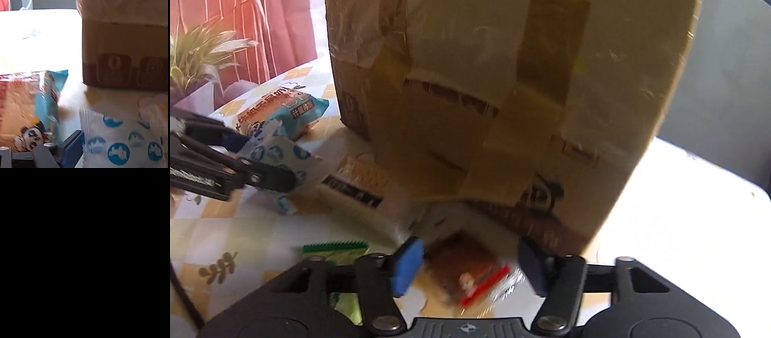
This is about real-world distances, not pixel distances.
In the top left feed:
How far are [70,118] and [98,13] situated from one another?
111mm

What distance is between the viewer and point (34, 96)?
7.41 inches

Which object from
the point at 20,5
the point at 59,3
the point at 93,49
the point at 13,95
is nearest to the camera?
the point at 13,95

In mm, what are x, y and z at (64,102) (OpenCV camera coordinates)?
(-22, 21, 240)

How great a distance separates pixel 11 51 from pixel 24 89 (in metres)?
0.153

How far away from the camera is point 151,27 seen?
186mm

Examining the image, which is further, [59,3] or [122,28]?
[59,3]

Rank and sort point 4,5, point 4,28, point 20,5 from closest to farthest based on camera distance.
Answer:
point 4,28
point 4,5
point 20,5

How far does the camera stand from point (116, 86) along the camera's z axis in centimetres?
24.5

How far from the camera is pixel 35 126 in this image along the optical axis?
0.545ft

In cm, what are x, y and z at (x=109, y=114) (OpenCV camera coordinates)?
(2.8, 3.3, 22.5)

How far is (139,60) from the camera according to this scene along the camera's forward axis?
0.214 meters

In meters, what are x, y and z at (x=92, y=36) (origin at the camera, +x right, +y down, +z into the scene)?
(0.008, -0.046, 0.204)

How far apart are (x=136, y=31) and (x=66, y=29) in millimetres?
202

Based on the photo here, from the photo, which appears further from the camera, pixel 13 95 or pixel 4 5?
pixel 4 5

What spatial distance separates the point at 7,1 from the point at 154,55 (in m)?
0.668

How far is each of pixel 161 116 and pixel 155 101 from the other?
0.161ft

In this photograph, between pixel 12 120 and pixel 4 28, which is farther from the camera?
pixel 4 28

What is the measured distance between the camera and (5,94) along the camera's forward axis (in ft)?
0.623

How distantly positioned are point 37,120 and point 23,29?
0.846 feet

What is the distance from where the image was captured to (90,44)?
0.211 meters

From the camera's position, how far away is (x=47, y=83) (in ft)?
0.671

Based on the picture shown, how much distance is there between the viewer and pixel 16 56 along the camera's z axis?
31.0cm
